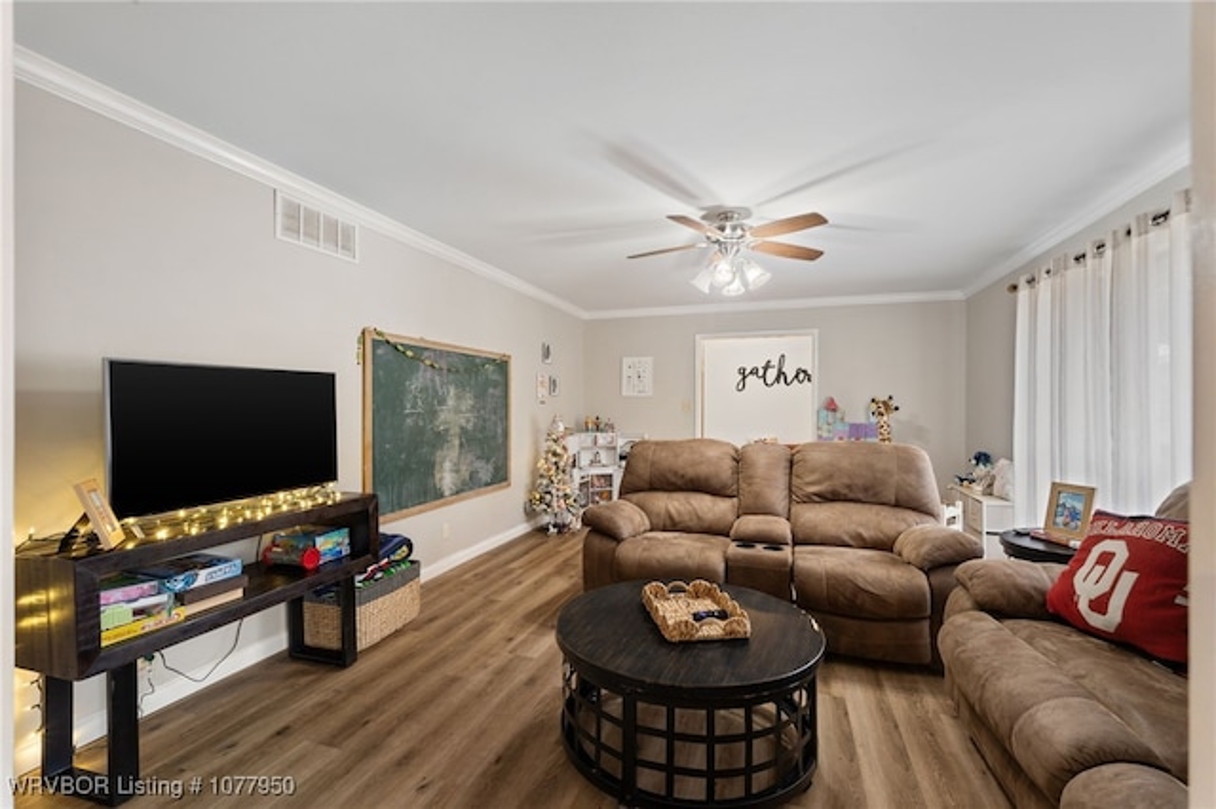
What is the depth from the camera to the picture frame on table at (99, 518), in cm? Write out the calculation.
Edge pixels: (81, 481), (116, 547)
Real size parallel to the image plane ≈ 24.8 cm
Apparent size = √((116 − 81)² + (547 − 481)²) = 75 px
Focal length ≈ 540 px
Depth = focal length × real size / apparent size = 540 × 24.8 / 75 = 178.6 cm
